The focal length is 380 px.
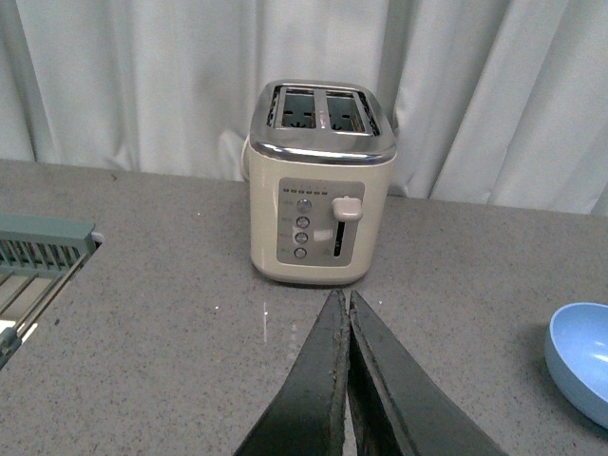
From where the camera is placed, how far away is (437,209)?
2.107ft

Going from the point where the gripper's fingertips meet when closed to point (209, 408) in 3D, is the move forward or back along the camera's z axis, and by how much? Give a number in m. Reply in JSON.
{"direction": "forward", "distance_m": 0.232}

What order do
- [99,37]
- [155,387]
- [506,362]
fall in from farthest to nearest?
[99,37] > [506,362] > [155,387]

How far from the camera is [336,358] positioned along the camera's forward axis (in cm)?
7.3

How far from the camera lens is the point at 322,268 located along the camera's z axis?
1.421ft

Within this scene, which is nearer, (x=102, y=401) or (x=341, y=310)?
(x=341, y=310)

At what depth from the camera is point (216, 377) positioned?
359mm

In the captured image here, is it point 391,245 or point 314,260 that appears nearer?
point 314,260

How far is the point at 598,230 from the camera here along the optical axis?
623mm

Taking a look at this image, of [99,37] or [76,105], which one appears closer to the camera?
[99,37]

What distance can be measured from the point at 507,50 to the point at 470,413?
1.492ft

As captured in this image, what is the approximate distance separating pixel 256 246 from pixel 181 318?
0.372 feet

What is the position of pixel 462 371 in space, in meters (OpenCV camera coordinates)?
(0.161, 0.141, 0.384)

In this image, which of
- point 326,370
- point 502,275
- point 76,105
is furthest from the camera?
point 76,105

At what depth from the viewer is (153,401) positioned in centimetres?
33.6

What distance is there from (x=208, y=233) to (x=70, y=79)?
0.331 meters

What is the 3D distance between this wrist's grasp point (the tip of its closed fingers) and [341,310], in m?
0.013

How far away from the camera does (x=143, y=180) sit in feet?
2.154

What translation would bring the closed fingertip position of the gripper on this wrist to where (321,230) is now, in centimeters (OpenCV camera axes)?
(0.8, -2.2, 29.8)

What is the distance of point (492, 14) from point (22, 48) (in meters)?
0.694

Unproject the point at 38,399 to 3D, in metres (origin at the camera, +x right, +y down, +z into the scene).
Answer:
(-0.234, 0.146, 0.332)

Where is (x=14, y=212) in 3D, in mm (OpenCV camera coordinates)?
(-430, -32, 559)

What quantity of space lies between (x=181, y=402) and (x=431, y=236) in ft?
1.352

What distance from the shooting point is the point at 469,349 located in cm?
40.8

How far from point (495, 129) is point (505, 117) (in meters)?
0.022

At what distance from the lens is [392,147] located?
0.381 meters

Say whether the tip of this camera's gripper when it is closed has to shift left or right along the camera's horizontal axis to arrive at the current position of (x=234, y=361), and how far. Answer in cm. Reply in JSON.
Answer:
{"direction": "left", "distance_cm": 7.9}
